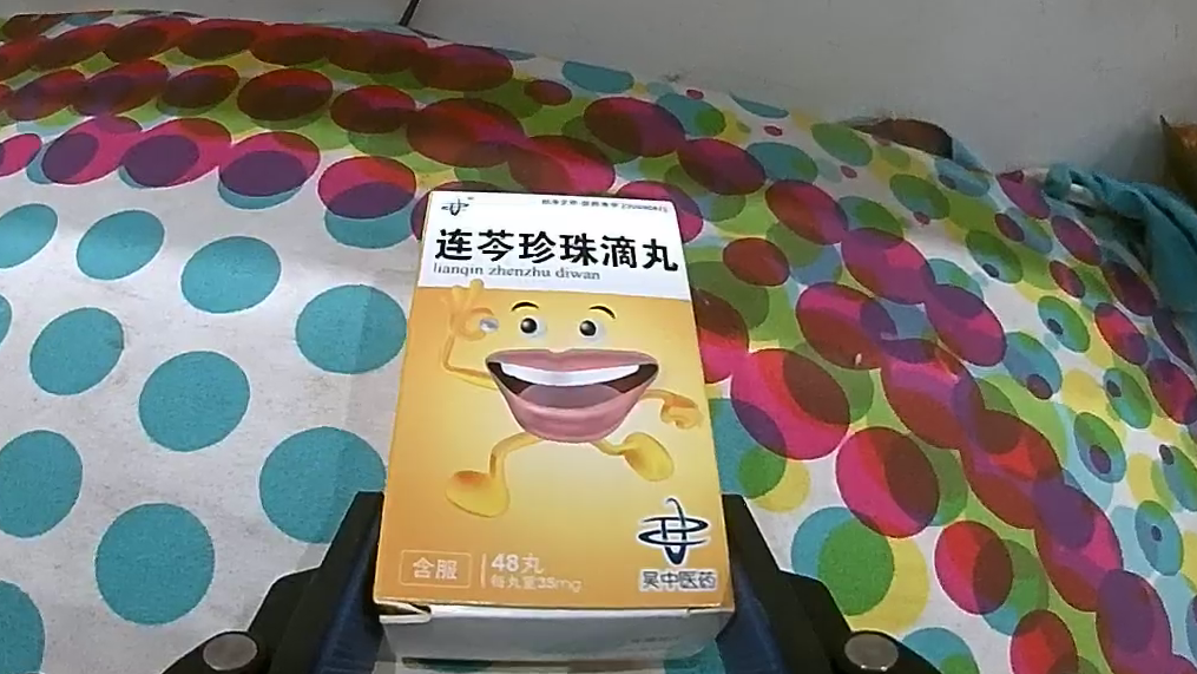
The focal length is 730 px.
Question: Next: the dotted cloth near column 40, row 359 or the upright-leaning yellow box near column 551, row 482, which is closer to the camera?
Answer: When the dotted cloth near column 40, row 359 and the upright-leaning yellow box near column 551, row 482 are compared by distance to the camera, the closer is the upright-leaning yellow box.

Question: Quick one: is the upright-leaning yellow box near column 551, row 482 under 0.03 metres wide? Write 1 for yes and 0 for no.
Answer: 0

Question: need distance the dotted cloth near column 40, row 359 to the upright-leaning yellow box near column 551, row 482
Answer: The 3D distance between the dotted cloth near column 40, row 359 and the upright-leaning yellow box near column 551, row 482 comes to 4.8 inches.

